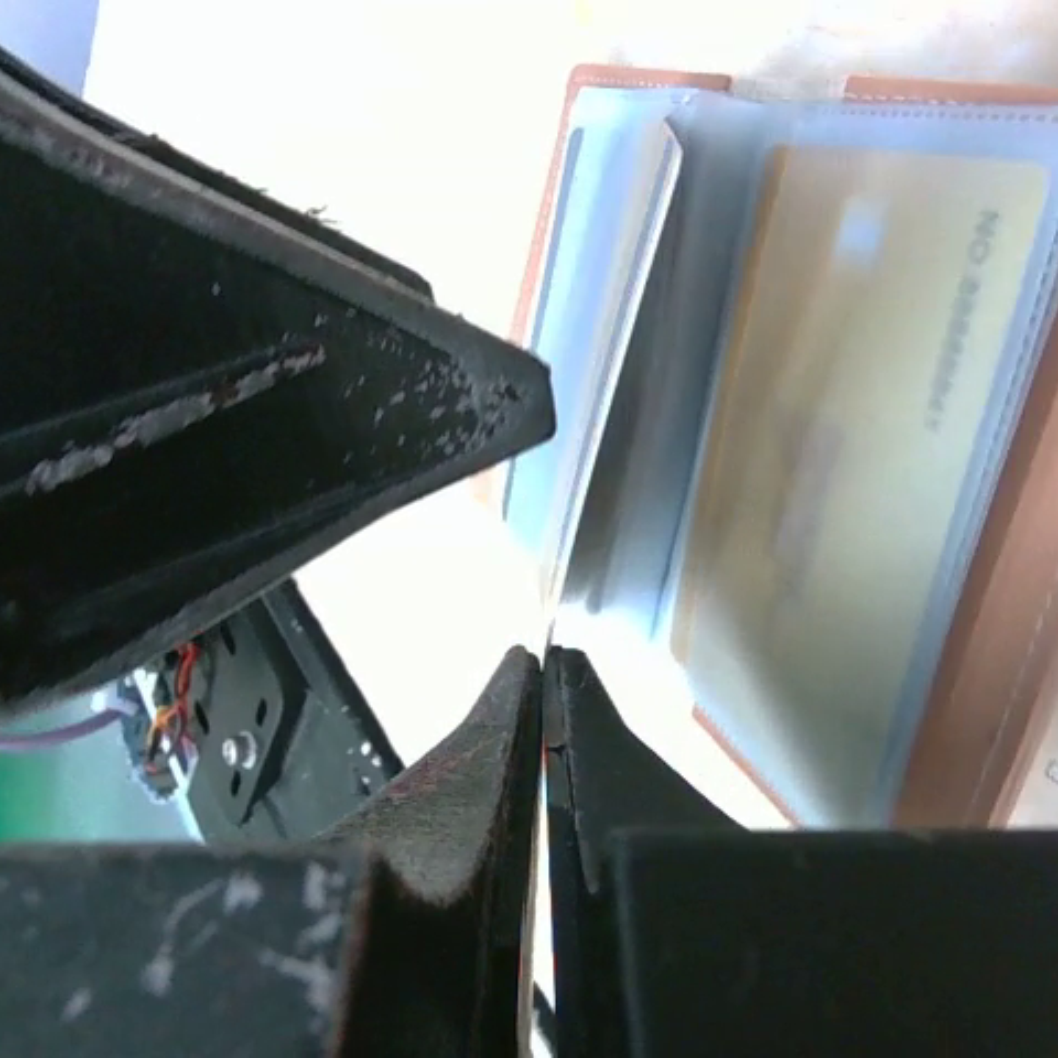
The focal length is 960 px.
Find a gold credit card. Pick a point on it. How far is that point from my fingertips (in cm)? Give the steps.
Where the fingertips would meet: at (550, 667), depth ≈ 14.9 cm
Gold credit card: at (876, 314), depth ≈ 11.6 cm
Ahead = object depth − fingertip depth = 11.6 − 14.9 = -3.3 cm
Right of the fingertips ≈ 4.1 cm
Down from the fingertips ≈ -4.8 cm
Distance = √(ahead² + right² + down²) = √((-3.3)² + 4.1² + (-4.8)²) = 7.1 cm
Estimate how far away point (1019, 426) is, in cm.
10.2
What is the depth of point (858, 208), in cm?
12.0
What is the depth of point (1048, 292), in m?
0.099
